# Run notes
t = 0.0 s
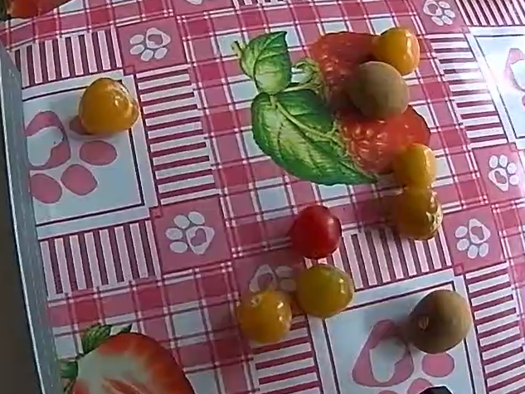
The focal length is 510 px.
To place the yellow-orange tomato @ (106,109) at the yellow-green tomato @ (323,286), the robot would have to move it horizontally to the right in the image.
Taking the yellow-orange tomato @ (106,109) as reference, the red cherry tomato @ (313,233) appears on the right side in the photo.
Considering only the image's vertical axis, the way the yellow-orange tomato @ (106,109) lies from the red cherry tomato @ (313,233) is up.
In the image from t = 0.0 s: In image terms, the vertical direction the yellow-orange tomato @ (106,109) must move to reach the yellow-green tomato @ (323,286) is down.
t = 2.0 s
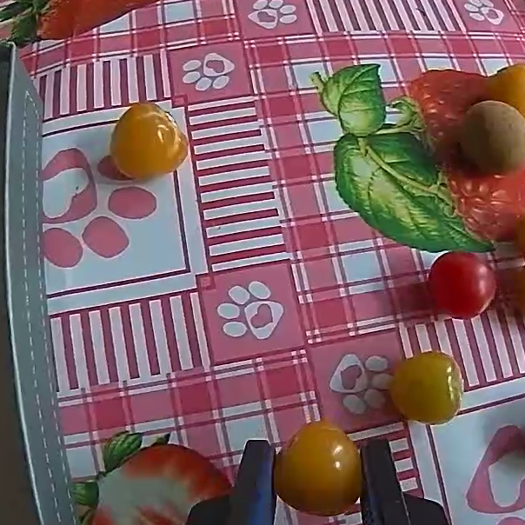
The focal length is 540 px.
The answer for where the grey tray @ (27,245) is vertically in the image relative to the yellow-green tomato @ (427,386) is up.
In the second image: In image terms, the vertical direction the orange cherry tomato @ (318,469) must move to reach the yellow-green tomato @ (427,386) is up.
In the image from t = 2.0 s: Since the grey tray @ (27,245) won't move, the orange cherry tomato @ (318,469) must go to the left in the image to meet it.
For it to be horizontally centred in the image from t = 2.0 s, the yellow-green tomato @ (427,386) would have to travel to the left.
